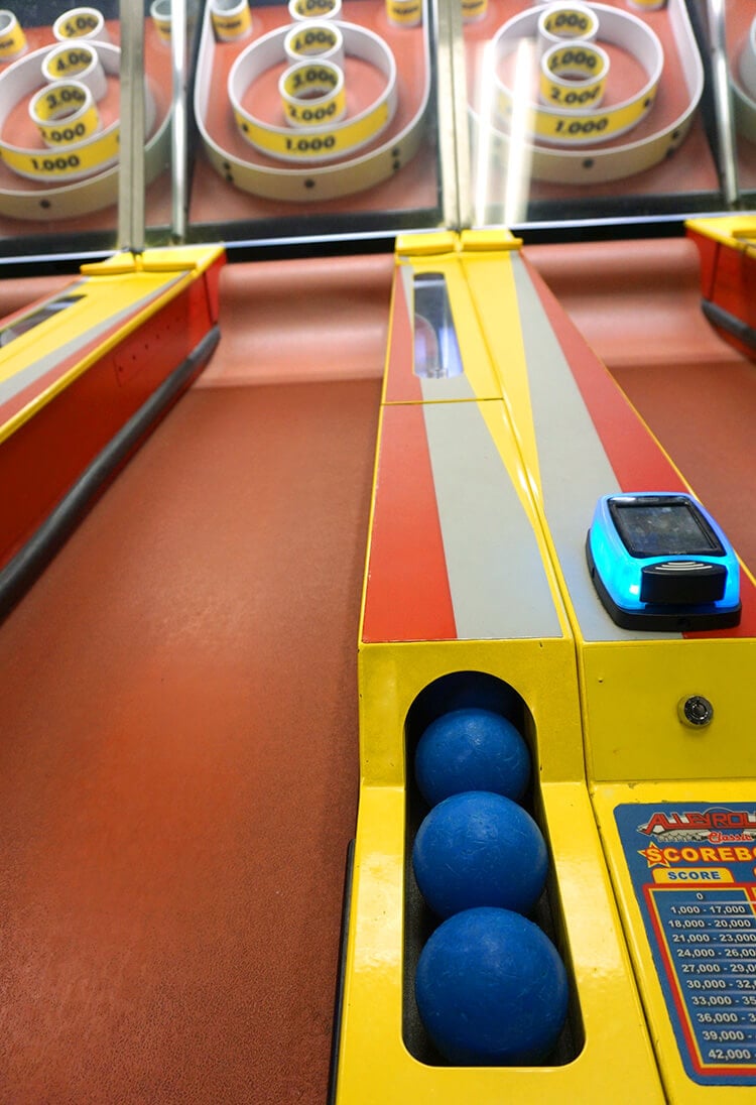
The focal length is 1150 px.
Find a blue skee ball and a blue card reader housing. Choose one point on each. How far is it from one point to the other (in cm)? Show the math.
Blue skee ball: at (491, 989), depth ≈ 54.3 cm
Blue card reader housing: at (662, 563), depth ≈ 66.8 cm
Gap across the image ≈ 22.9 cm
Depth gap = 66.8 - 54.3 = 12.5 cm
Total distance = sqrt(gap across the image^2 + depth gap^2) = sqrt(22.9^2 + 12.5^2) = 26.1 cm
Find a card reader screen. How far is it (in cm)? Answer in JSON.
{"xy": [663, 529], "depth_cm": 70.0}
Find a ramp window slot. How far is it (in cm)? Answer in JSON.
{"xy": [434, 330], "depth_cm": 126.8}
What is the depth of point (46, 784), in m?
0.82
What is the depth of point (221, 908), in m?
0.72
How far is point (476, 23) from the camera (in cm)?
174.2
